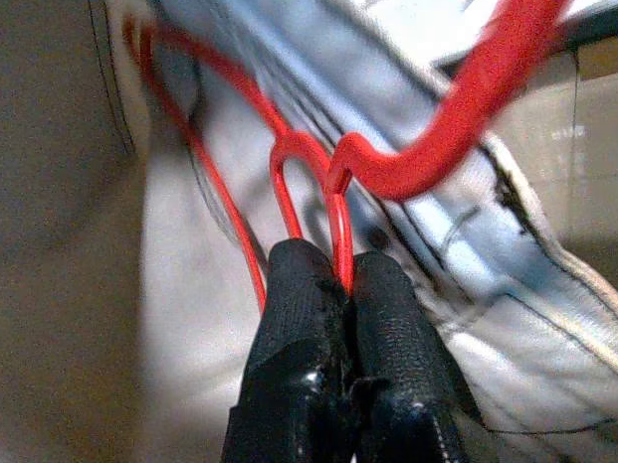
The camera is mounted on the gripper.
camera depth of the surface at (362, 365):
66mm.
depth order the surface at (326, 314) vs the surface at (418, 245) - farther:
The surface at (418, 245).
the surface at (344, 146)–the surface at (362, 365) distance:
39mm.
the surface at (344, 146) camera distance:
76mm.
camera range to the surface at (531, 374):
80mm.
